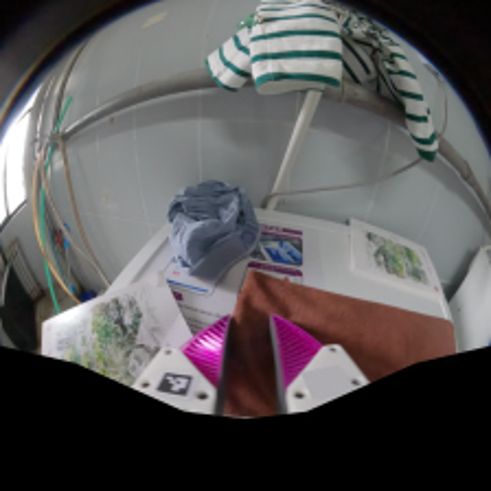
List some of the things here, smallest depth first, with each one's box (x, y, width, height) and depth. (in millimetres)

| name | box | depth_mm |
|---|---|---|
| metal pipe | [267, 90, 55, 120] | 183 |
| crumpled blue cloth | [167, 180, 92, 101] | 259 |

